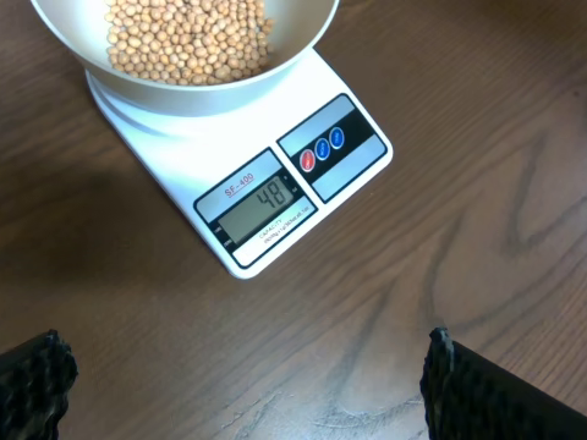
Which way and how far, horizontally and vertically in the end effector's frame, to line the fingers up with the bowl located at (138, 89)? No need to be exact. Move the gripper 5 centimeters to the left and 4 centimeters up.
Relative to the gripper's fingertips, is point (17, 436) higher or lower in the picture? Point (17, 436) is lower in the picture.
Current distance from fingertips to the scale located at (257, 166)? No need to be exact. I estimate 19 centimeters.
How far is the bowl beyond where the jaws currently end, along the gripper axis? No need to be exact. Close to 13 centimeters.
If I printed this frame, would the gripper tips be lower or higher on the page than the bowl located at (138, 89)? In the frame, the gripper tips appear lower than the bowl located at (138, 89).
